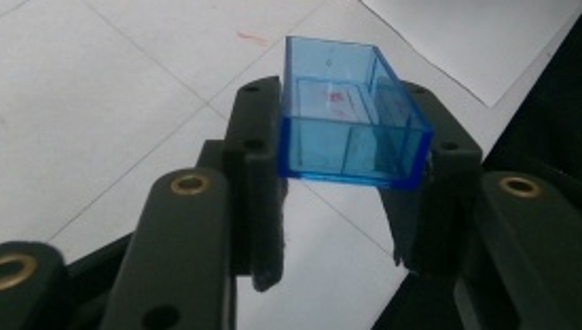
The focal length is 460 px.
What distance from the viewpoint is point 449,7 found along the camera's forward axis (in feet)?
0.804

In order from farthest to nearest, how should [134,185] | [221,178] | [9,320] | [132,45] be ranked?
[132,45] → [134,185] → [221,178] → [9,320]

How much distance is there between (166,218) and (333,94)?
4.6cm

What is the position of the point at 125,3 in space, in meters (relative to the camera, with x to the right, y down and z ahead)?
(-0.076, -0.075, 0.212)

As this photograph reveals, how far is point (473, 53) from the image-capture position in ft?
0.767

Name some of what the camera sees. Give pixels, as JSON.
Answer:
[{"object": "clear blue stamp cap", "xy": [354, 115]}]

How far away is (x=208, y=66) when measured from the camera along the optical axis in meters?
0.205

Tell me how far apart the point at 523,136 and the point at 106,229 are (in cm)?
20.9

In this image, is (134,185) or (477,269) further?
(134,185)

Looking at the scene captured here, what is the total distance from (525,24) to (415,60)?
0.250 feet

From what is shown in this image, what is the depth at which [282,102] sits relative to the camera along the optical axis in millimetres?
92

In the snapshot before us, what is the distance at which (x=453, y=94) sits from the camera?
22.1 centimetres

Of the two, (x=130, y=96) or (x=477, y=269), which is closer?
(x=477, y=269)

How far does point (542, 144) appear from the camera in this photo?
24.2 centimetres

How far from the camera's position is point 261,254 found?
0.281 ft

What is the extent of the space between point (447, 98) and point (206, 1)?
0.125 meters

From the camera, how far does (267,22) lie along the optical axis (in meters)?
0.221

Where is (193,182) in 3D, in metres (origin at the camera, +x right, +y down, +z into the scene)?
(-0.017, 0.003, 0.080)
